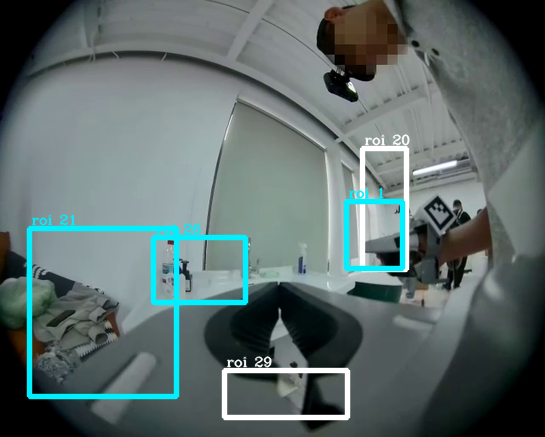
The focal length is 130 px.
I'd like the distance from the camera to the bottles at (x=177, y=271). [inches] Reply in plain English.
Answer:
Looks like 15 in.
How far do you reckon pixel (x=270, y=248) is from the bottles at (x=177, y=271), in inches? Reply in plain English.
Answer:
33 in or so.
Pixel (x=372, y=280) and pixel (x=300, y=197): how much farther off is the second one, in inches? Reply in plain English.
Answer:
23 in behind.
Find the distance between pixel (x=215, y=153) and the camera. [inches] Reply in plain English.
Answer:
It's about 31 in away.
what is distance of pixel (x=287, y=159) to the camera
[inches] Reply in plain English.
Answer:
I'd say 55 in.
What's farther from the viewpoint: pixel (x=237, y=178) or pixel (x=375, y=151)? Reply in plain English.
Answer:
Pixel (x=375, y=151) is further.
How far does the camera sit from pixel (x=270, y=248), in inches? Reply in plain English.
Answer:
Somewhere near 45 in.
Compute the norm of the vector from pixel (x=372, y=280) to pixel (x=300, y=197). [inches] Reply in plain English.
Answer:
About 43 in.
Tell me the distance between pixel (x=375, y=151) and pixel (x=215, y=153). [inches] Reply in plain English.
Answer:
About 122 in.
